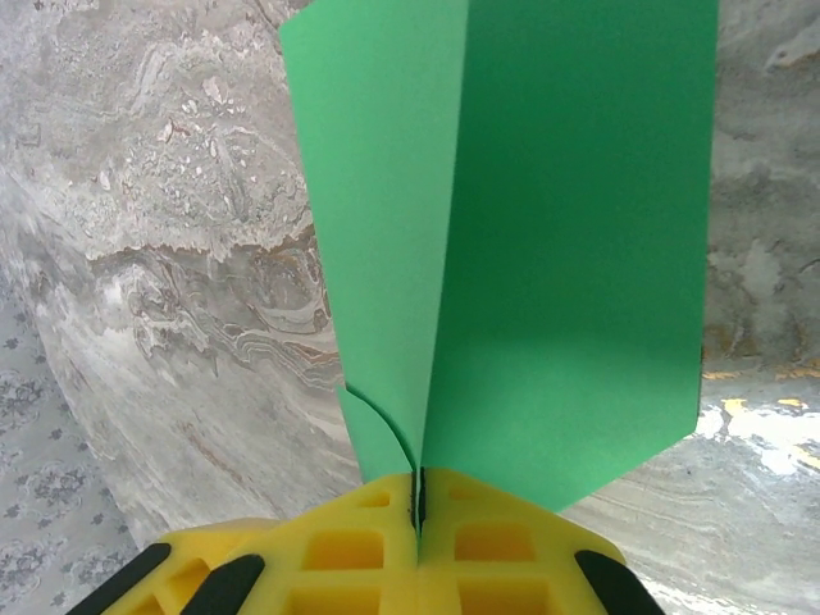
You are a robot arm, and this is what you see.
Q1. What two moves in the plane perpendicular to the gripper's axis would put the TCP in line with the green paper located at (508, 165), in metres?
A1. right: 0.017 metres and up: 0.056 metres

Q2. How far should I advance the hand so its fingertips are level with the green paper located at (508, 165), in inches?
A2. about 1.1 inches

